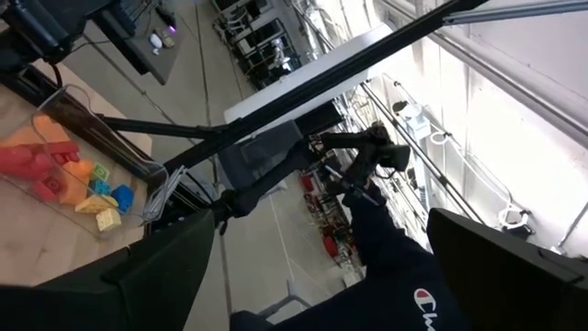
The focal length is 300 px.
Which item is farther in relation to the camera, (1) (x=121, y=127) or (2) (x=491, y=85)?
(2) (x=491, y=85)

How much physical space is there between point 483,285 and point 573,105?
298.1 centimetres

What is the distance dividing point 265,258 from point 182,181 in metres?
2.705

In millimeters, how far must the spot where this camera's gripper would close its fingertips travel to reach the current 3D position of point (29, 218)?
534

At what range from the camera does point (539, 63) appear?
2407 mm

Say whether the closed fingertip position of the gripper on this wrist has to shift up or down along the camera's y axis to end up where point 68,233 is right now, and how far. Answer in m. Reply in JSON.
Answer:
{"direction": "down", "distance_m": 0.089}

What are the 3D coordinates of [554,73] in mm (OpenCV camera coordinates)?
(2030, -748, 2318)

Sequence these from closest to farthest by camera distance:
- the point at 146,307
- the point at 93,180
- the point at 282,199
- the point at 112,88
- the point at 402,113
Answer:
the point at 146,307
the point at 93,180
the point at 112,88
the point at 402,113
the point at 282,199

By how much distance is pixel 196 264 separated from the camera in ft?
0.299

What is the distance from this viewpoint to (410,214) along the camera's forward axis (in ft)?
16.132

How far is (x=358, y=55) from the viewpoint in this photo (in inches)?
26.71

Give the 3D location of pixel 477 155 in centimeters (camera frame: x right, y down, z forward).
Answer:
(245.2, -16.9, 400.9)

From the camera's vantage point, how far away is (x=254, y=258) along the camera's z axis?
3.155 m

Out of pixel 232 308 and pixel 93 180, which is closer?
pixel 93 180

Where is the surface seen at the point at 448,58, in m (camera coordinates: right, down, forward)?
(1.833, -1.322, 3.557)

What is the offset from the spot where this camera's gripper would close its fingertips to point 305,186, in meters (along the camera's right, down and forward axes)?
(0.172, 0.343, 5.934)

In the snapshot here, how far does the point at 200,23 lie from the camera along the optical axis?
5318 mm

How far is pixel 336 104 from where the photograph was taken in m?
5.024

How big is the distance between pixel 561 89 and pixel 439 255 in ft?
10.121

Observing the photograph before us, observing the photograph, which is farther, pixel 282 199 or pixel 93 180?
pixel 282 199

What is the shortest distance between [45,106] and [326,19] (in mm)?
5054

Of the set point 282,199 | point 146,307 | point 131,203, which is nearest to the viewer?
point 146,307

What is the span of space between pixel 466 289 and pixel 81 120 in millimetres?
718

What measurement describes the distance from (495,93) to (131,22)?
347.7 cm

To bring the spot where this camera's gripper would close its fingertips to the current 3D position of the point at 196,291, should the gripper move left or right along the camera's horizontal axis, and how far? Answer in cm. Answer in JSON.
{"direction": "left", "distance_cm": 4.1}

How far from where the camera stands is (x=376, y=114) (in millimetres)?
5061

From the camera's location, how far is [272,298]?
307.2cm
